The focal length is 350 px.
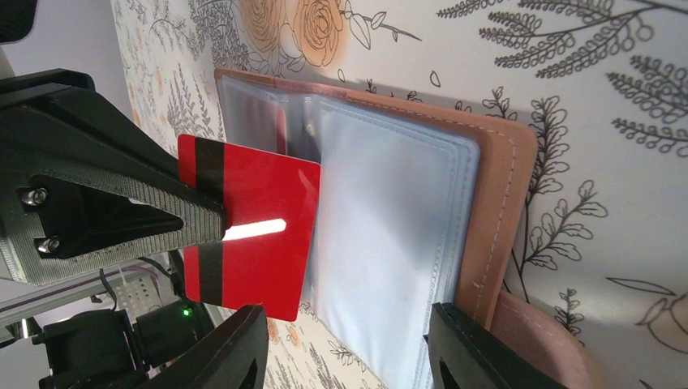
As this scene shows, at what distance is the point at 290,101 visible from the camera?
0.422 feet

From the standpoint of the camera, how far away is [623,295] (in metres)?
0.066

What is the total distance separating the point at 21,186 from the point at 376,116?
0.396 feet

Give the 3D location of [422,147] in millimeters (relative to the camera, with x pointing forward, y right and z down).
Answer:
(87, 19, -12)

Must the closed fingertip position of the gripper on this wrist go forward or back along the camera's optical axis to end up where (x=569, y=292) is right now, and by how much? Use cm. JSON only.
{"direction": "back", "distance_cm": 2.2}

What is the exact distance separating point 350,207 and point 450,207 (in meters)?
0.041

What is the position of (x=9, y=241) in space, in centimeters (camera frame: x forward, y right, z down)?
(12.3, -12.0, 1.6)

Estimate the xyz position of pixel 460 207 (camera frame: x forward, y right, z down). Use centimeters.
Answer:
(8.3, 2.7, 0.2)

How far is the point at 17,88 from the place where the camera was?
0.138 m

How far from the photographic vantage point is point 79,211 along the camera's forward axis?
0.138m

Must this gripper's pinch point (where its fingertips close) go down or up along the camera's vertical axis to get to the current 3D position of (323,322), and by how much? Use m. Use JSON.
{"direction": "down", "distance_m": 0.024}

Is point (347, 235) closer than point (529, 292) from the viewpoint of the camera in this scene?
No

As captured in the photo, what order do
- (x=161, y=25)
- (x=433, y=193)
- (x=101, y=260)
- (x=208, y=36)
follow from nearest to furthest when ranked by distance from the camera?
(x=433, y=193)
(x=101, y=260)
(x=208, y=36)
(x=161, y=25)

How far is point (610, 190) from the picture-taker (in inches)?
2.47

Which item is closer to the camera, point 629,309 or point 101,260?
point 629,309

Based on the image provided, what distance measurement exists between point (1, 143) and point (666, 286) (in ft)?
0.569

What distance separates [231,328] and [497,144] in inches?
2.77

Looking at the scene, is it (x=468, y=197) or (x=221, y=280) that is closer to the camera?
(x=468, y=197)

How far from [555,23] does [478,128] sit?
0.023 meters

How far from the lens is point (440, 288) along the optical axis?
0.309 ft

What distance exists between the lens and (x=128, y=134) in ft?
0.448

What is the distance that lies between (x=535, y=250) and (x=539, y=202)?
0.038 feet

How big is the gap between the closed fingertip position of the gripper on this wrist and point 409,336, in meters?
0.026

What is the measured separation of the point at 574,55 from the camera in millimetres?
62

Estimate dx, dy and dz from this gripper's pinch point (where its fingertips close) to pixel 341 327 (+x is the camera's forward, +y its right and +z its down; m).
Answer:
(0.050, -0.003, 0.020)

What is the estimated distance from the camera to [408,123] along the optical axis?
0.089m

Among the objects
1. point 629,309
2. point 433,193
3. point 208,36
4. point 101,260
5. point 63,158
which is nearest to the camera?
point 629,309
